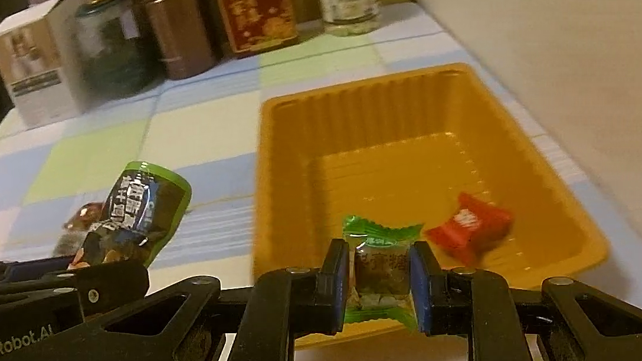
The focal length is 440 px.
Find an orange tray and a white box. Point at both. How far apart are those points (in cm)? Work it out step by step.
Orange tray: pixel (387, 148), depth ≈ 45.2 cm
White box: pixel (33, 47), depth ≈ 52.6 cm
Offset in the image plane ≈ 57.1 cm
Depth offset = 52.6 − 45.2 = 7.4 cm
Straight-line distance = √(offset in the image plane² + depth offset²) = √(57.1² + 7.4²) = 57.6 cm
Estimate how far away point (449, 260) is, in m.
0.327
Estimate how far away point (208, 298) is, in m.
0.081
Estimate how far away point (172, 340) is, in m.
0.064
